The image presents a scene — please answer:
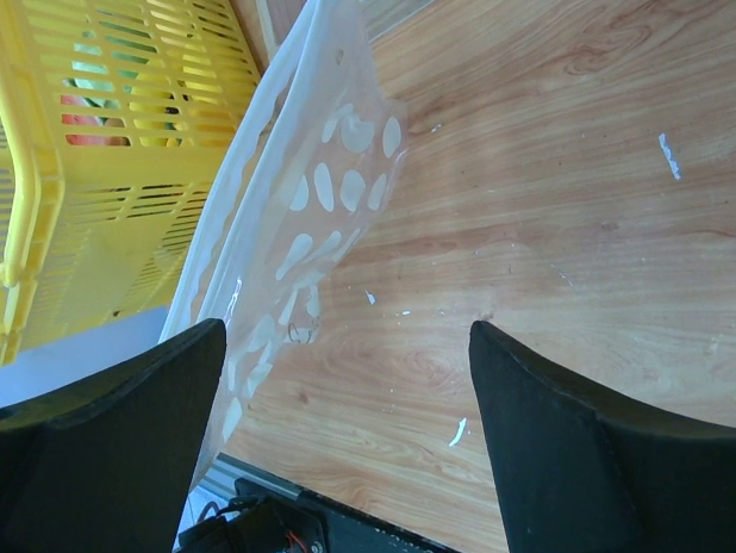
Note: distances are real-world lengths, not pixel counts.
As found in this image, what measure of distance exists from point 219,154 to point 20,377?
534mm

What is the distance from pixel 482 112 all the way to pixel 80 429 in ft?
1.013

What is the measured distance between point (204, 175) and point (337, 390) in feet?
0.814

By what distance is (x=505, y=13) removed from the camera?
0.975ft

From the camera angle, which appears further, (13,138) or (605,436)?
(13,138)

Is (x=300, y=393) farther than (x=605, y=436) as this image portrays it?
Yes

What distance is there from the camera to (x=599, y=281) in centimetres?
28.4

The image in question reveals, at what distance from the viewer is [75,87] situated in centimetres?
31.0

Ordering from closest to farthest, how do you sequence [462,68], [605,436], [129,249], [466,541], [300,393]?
[605,436], [462,68], [466,541], [129,249], [300,393]

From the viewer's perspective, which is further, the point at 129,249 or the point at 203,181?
the point at 129,249

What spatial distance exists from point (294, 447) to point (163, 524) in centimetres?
47.7

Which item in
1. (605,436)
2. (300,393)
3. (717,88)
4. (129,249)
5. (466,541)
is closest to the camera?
(605,436)

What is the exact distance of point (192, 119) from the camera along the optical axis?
37.9 cm

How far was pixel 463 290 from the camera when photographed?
354 millimetres

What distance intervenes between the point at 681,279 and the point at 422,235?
0.590 ft

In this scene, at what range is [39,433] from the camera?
6.6cm

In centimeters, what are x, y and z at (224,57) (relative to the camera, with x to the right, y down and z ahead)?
(-13.8, -21.1, 44.1)

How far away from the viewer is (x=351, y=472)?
1.596 ft

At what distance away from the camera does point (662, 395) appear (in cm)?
27.0

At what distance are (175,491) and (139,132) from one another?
11.83 inches

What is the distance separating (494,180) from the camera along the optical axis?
1.055ft

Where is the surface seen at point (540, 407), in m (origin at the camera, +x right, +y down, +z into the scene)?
(0.034, 0.026, 0.092)

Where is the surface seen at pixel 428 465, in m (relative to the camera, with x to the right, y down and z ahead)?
(0.053, 0.166, 0.409)
